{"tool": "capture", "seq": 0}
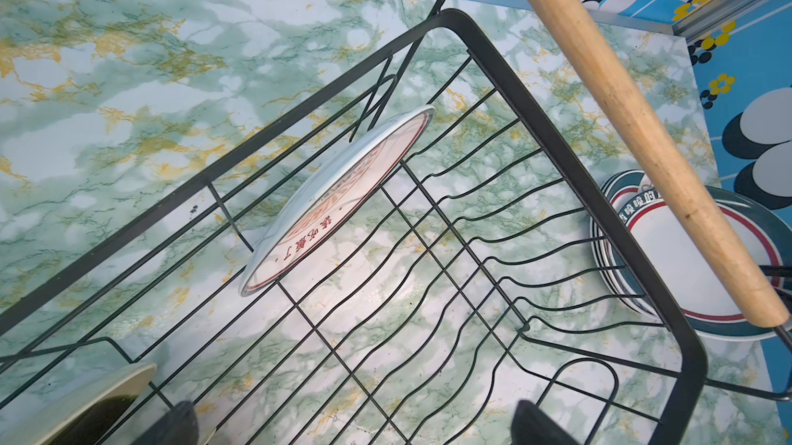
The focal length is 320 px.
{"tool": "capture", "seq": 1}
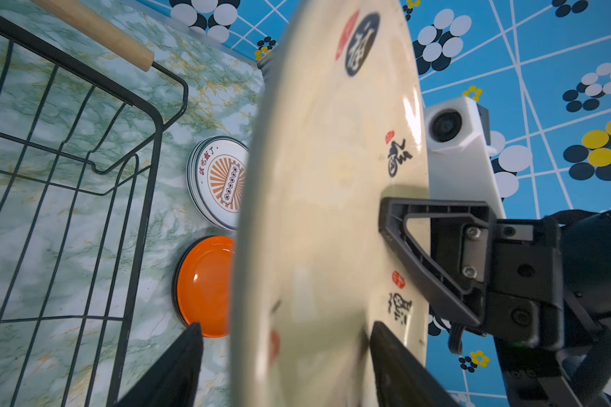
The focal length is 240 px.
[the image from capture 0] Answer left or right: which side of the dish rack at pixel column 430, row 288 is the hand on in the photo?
Left.
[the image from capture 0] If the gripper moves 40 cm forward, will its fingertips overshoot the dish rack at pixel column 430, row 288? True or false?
True.
